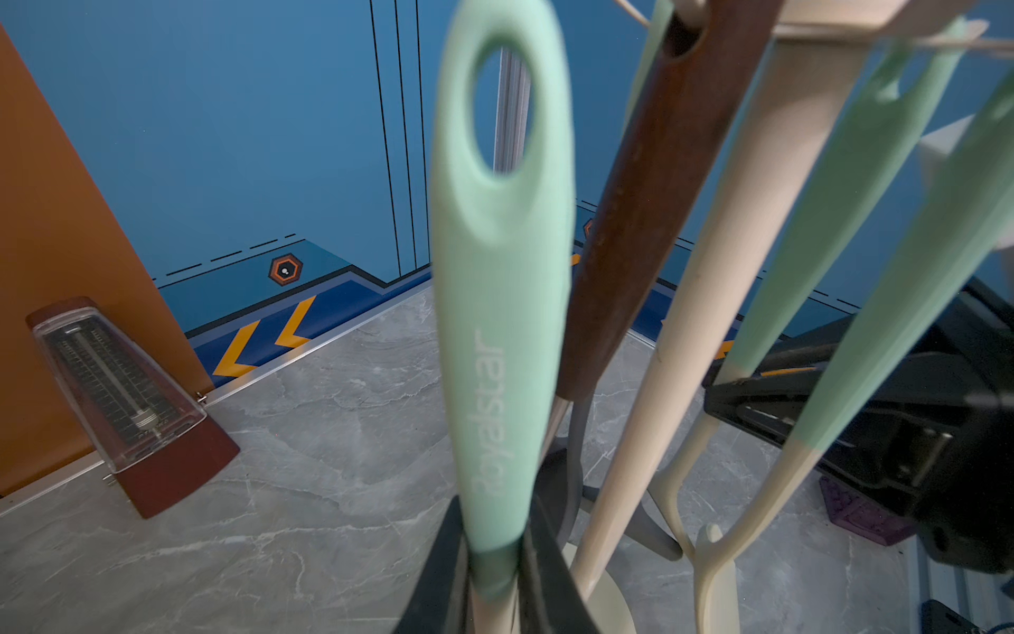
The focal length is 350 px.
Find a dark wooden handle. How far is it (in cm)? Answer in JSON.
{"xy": [705, 64], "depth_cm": 6.6}
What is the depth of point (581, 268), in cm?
9.9
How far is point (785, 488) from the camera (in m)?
0.14
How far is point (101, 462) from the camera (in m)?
0.40
